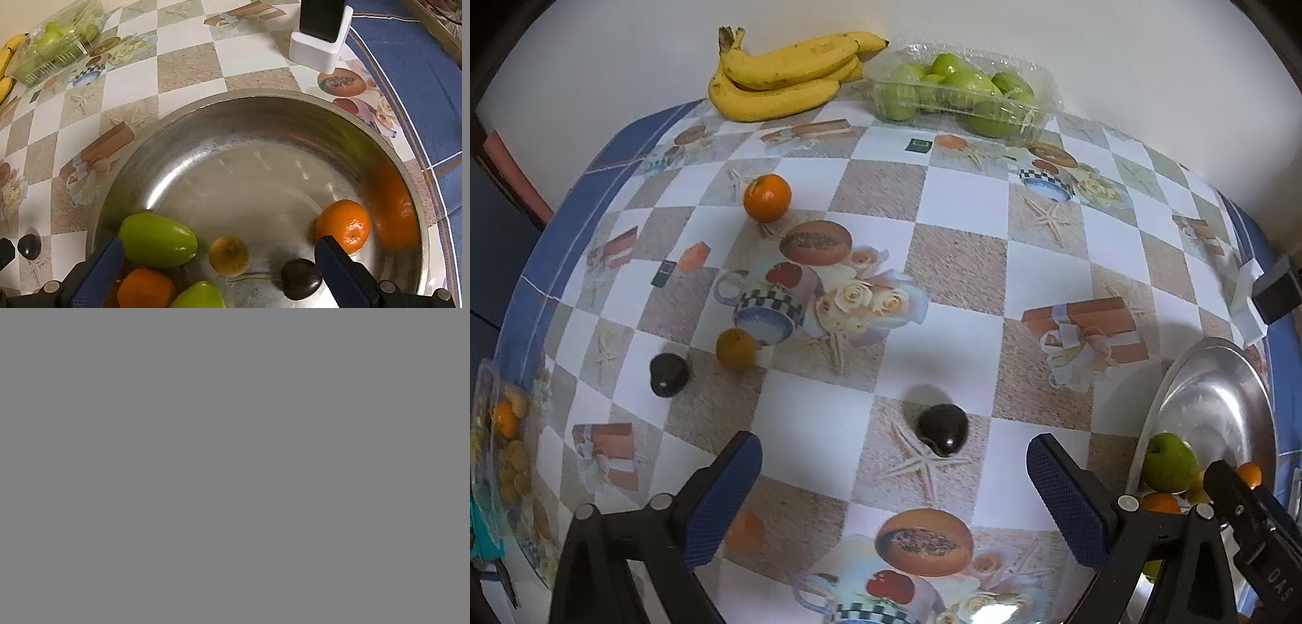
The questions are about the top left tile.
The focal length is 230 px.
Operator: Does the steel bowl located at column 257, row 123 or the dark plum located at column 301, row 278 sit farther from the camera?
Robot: My answer is the steel bowl.
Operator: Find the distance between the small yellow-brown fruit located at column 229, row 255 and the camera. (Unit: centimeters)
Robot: 13.5 centimeters, roughly.
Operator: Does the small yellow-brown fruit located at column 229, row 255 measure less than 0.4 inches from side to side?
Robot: no
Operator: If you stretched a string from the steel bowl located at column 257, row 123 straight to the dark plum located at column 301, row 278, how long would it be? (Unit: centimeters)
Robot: Around 11.4 centimeters.
